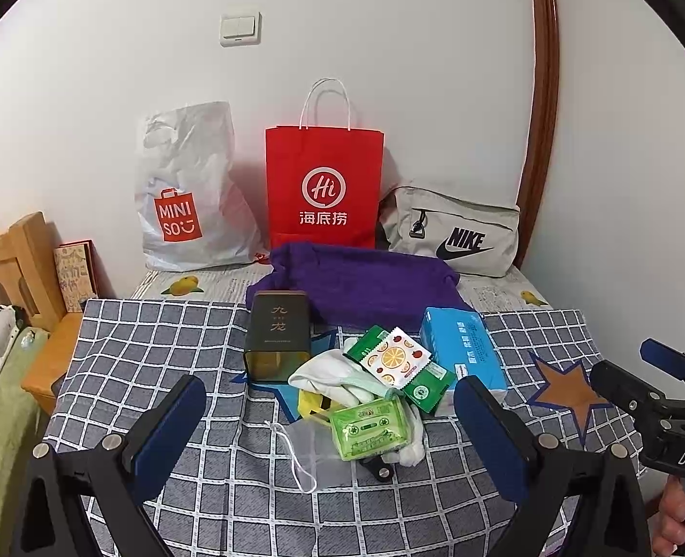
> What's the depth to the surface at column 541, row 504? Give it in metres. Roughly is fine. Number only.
0.04
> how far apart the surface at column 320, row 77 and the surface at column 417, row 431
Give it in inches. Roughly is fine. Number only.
27
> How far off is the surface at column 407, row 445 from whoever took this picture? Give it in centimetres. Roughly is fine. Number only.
27
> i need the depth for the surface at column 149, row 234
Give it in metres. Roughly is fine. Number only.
0.49
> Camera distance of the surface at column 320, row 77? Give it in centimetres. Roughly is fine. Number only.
55
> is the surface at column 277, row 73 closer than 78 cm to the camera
yep
